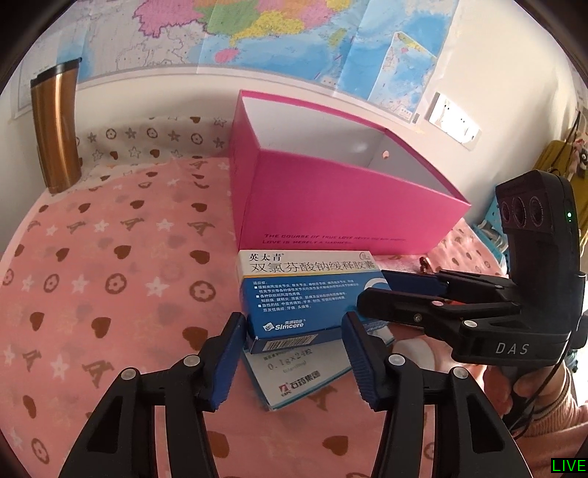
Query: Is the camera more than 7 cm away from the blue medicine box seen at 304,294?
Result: yes
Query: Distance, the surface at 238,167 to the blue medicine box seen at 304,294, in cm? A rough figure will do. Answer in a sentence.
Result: In the real scene, the surface at 238,167 and the blue medicine box seen at 304,294 are separated by 15 cm, point to point.
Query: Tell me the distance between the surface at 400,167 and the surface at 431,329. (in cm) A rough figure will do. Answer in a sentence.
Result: The surface at 400,167 and the surface at 431,329 sit about 35 cm from each other.
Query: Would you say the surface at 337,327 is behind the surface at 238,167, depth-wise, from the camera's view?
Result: no
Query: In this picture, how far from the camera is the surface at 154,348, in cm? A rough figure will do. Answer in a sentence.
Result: From where the picture was taken, the surface at 154,348 is about 13 cm away.
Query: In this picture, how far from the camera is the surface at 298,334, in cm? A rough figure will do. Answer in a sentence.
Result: The range from the camera to the surface at 298,334 is 12 cm.
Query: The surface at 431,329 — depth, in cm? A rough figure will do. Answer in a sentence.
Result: Along the camera's viewing axis, the surface at 431,329 is 10 cm out.
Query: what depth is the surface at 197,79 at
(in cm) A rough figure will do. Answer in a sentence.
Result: From the viewpoint of this photo, the surface at 197,79 is 25 cm away.
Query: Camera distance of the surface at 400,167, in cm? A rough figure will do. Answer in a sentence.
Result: The surface at 400,167 has a depth from the camera of 36 cm.
